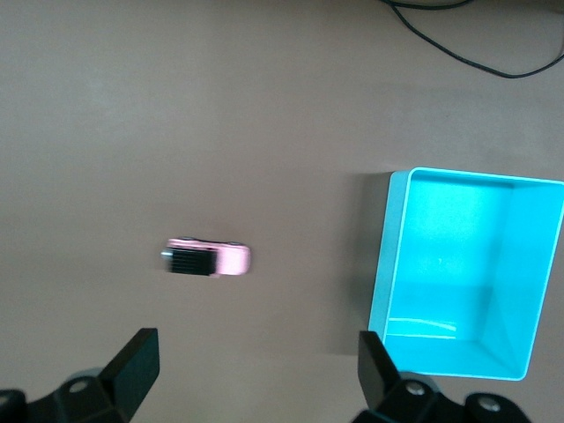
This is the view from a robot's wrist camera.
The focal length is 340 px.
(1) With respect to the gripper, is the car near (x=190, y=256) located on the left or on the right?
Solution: Left, I think.
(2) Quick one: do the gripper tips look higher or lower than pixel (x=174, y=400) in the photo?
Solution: In the photo, the gripper tips appear higher than pixel (x=174, y=400).
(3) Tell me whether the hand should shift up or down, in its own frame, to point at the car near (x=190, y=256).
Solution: It's down in the gripper's frame.
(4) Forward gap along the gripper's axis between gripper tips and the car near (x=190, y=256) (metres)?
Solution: It's 0.389 metres.
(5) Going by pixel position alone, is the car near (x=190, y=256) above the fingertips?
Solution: Yes.
